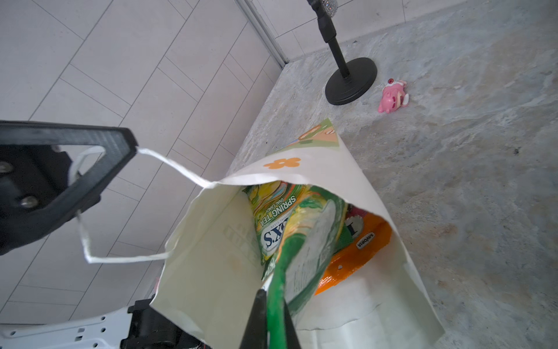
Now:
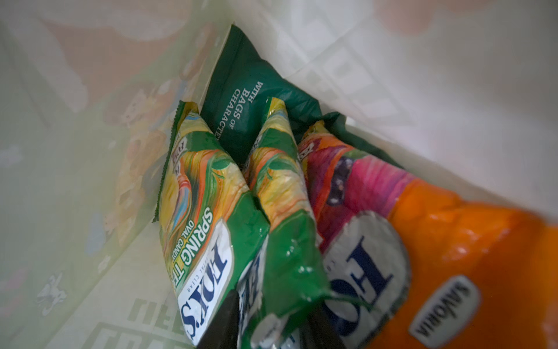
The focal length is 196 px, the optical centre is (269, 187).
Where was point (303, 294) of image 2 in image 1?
moved
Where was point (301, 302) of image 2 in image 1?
moved
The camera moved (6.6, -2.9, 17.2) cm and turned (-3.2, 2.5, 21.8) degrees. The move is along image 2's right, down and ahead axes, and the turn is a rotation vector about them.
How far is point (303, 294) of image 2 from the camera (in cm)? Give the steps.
In image 1: it moved, so can't triangulate
Depth by eye ≈ 6.3 cm
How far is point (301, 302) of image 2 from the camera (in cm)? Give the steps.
In image 1: it moved, so can't triangulate
Depth by eye ≈ 6.3 cm
